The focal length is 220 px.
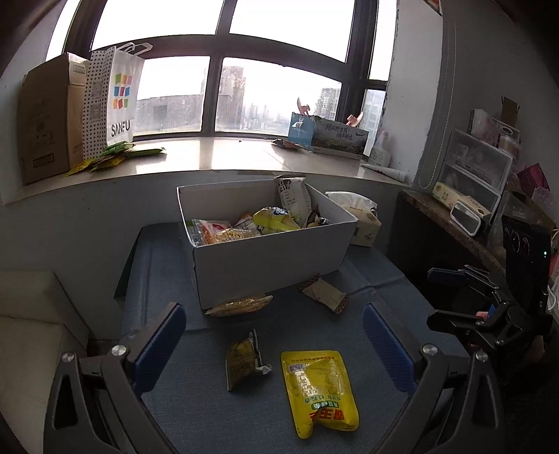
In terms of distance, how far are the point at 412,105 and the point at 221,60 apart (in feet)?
2.788

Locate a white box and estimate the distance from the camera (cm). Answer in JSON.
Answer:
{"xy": [273, 260], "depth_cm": 31.7}

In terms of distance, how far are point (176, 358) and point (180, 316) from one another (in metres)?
0.193

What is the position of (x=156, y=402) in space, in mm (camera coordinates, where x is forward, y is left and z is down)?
(173, 143, 192)

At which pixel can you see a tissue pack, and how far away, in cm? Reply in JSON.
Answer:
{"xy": [367, 228], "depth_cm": 49.7}

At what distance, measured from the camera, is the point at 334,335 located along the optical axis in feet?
0.994

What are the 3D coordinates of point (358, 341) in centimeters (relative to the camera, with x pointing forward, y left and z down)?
(29.8, -13.2, 15.7)

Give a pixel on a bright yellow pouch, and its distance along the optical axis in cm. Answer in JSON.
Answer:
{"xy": [320, 391], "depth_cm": 20.6}

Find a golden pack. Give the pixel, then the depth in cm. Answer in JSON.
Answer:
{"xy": [241, 306], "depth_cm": 26.0}

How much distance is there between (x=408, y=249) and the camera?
38.94 inches

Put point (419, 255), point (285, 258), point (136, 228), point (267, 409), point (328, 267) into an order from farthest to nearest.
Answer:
point (419, 255) > point (136, 228) > point (328, 267) > point (285, 258) > point (267, 409)

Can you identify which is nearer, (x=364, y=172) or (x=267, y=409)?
(x=267, y=409)

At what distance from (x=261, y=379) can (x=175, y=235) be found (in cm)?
35.5

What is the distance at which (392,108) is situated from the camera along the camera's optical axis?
725mm

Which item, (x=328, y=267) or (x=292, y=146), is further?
(x=292, y=146)

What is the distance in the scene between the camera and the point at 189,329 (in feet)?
0.899

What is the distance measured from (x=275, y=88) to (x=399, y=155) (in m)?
0.665

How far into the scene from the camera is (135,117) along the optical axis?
0.697 metres

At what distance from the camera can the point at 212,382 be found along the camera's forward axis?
0.217m

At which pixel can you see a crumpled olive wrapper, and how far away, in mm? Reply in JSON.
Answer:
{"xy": [245, 360], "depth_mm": 226}

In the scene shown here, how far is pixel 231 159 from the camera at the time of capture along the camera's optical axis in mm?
558

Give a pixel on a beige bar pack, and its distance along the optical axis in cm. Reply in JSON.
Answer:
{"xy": [325, 295], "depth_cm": 35.2}

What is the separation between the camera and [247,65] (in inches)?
29.45
